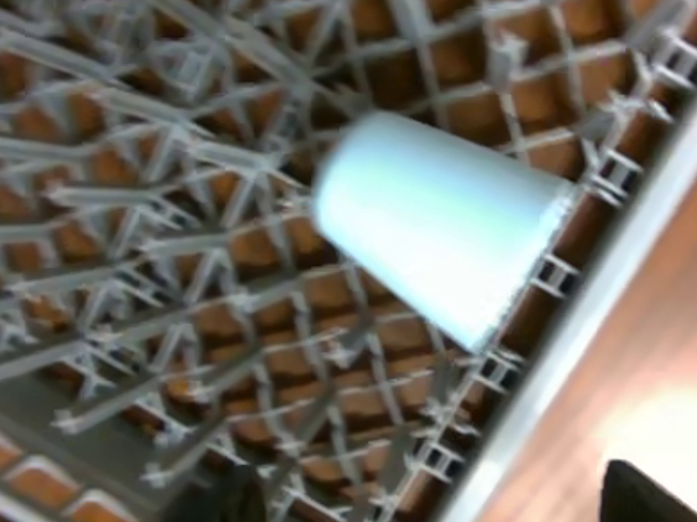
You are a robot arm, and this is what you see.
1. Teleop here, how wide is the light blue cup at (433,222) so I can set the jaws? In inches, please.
3.4 in
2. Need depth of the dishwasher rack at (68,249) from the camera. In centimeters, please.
37.6 cm
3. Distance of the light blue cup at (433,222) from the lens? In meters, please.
0.206 m
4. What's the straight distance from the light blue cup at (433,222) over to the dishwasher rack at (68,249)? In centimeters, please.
28.9 cm
